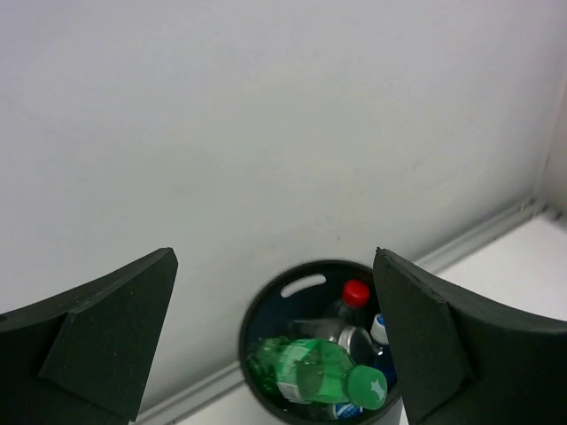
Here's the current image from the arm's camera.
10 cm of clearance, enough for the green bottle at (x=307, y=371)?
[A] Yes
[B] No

[A]

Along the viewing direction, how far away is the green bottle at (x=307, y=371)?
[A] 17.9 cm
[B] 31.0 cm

[B]

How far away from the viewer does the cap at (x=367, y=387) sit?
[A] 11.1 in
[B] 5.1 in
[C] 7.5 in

[A]

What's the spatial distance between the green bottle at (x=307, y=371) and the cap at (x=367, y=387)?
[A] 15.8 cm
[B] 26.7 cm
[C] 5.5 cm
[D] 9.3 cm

[C]

